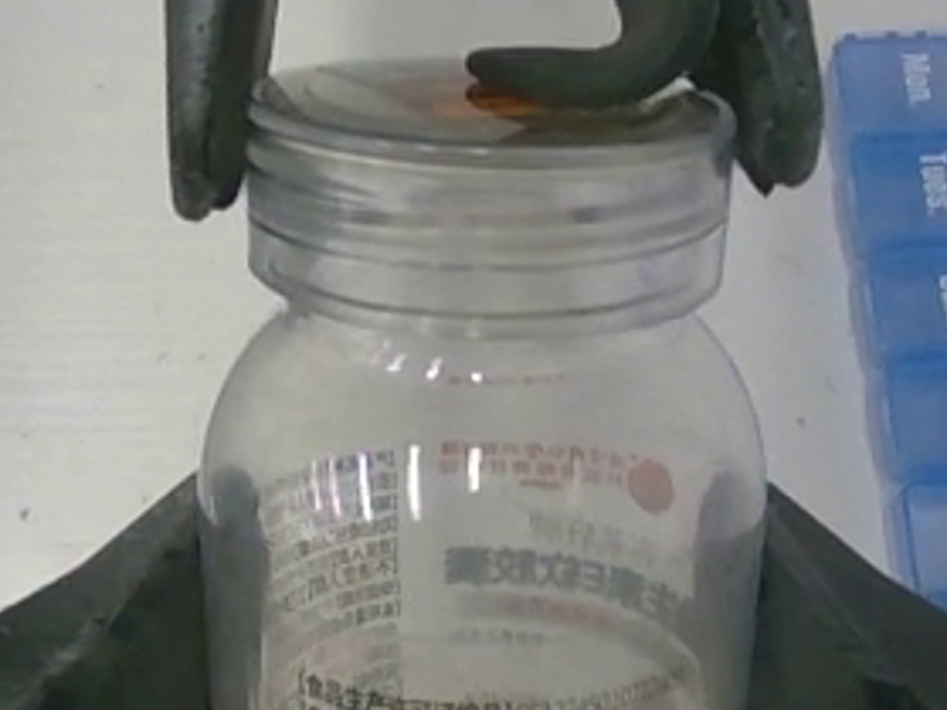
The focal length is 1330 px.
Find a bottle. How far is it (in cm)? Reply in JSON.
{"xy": [480, 487], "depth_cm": 10.1}
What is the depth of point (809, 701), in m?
0.103
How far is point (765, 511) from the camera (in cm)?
12.1
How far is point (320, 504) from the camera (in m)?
0.104
